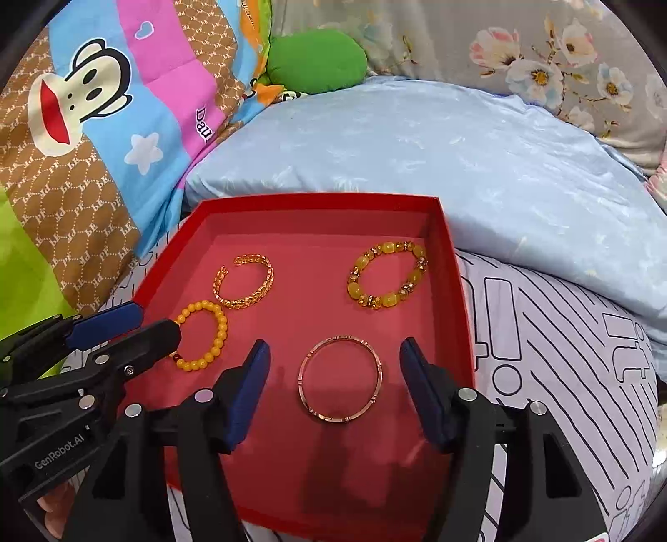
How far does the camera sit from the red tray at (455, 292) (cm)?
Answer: 14.9 centimetres
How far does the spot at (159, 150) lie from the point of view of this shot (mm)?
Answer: 277 millimetres
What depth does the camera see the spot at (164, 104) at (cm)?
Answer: 26.4 centimetres
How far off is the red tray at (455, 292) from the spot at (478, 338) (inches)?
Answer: 2.0 inches
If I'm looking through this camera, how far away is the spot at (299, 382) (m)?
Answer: 0.159 metres
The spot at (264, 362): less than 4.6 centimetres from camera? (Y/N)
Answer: N
